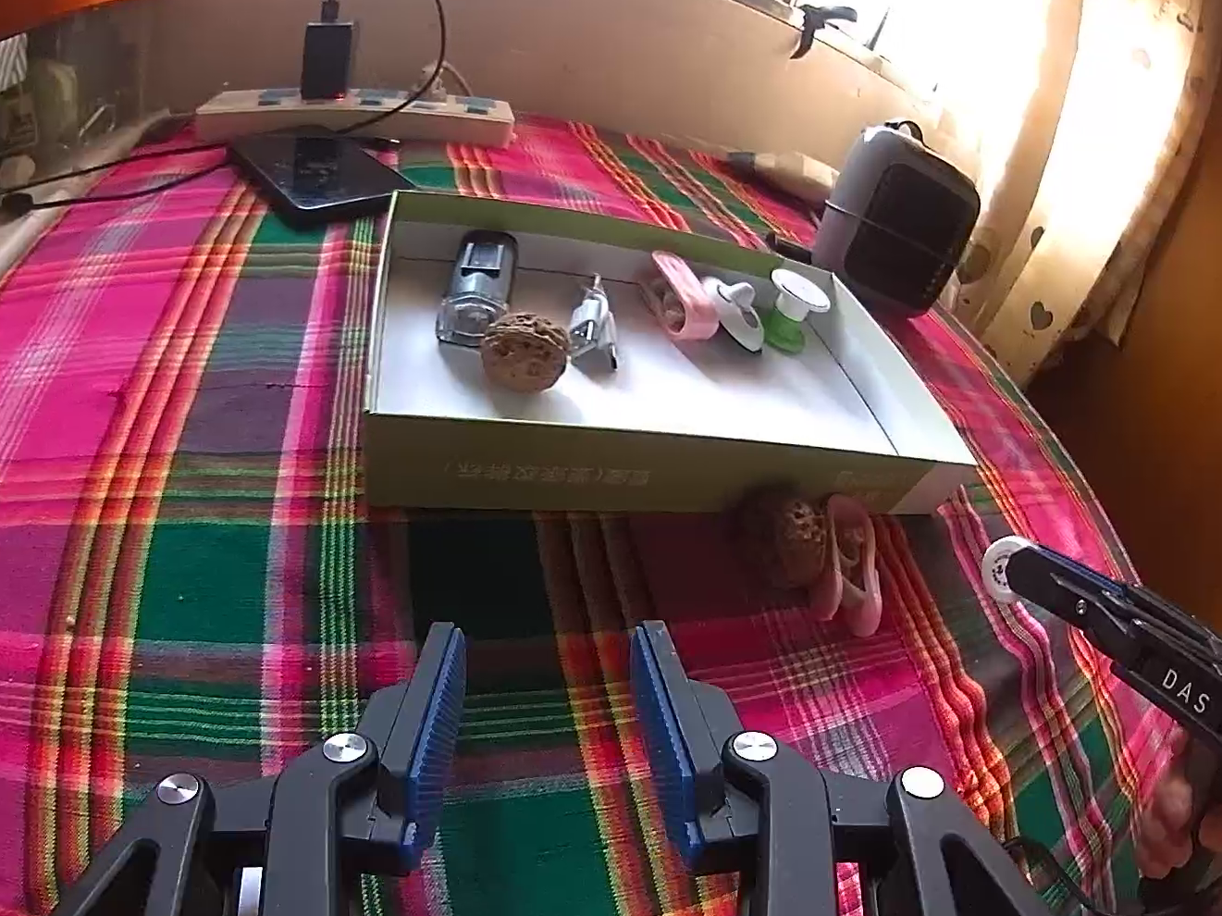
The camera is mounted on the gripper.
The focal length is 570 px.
Scanning the photo from left to right, which object comes up first: the walnut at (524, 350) or the dark phone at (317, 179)?
the dark phone
A guess about which side of the walnut the dark phone is on turned out incorrect. Which side was guessed, left or right?
right
Counting pixel rows from the top of the image, which of the dark phone or the walnut has the lower row index?
the dark phone
If a fog effect that thickens with distance were added to this image, which of the dark phone or the walnut would stay more clearly visible?
the walnut
Does `assert z(the walnut) <= z(the dark phone)` pass, with z the distance along the camera's optical axis?
yes
